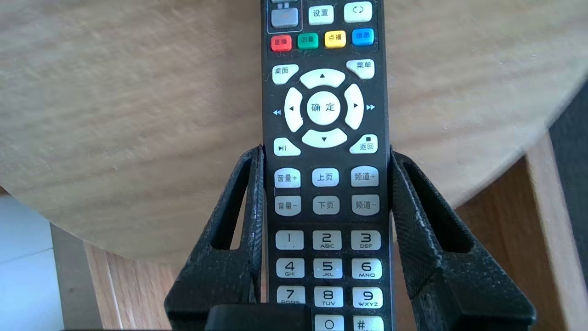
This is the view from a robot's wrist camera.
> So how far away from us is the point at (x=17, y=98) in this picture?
154 millimetres
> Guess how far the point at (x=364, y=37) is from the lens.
100 millimetres
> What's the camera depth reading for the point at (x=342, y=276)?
99 millimetres
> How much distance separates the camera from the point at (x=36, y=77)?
152 millimetres
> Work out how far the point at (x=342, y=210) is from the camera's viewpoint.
99 millimetres
